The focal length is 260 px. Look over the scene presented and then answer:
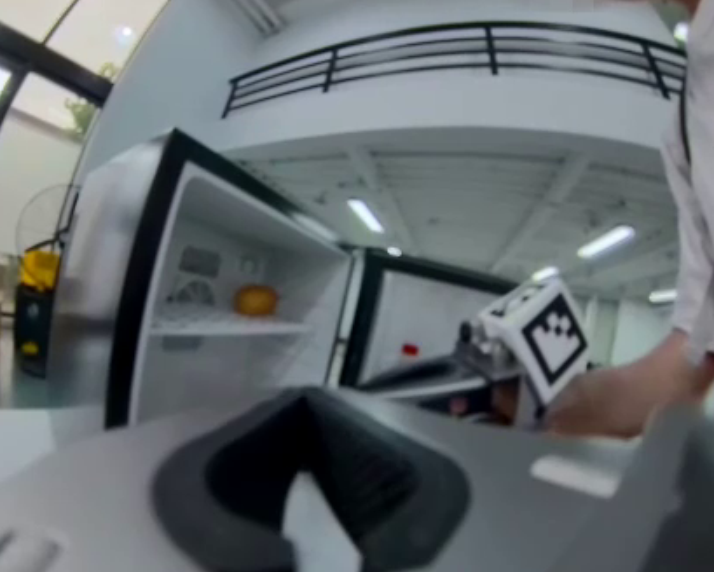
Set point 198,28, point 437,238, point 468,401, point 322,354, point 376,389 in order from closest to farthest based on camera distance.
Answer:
1. point 468,401
2. point 376,389
3. point 322,354
4. point 198,28
5. point 437,238

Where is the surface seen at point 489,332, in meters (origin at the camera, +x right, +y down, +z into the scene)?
(0.115, 0.041, 0.225)

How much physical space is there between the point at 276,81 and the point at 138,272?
332.0cm

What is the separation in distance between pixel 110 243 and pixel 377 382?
27.5cm

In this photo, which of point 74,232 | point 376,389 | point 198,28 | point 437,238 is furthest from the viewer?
point 437,238

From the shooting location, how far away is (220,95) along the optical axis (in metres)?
2.55

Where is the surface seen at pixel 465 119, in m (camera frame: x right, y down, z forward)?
(0.773, -1.088, 1.563)

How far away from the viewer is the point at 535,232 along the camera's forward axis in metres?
3.41

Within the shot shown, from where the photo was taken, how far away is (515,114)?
145.7cm

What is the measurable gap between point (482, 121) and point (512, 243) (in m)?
3.18

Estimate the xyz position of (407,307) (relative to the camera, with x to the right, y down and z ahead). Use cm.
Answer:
(9.7, 4.2, 51.1)

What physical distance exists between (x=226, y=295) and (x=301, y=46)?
11.691ft

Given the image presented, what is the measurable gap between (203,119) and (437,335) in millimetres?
3471

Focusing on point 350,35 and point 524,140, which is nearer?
point 524,140

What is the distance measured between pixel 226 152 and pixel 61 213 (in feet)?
5.93

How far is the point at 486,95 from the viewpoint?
5.030ft

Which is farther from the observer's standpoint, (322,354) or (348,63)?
(348,63)

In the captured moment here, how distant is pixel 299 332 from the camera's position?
1.559 feet

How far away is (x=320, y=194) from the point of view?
11.758 feet

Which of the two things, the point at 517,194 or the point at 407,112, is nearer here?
the point at 407,112

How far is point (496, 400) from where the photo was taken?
0.19 m

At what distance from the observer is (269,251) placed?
0.56 m

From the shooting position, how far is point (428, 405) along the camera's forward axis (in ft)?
0.63
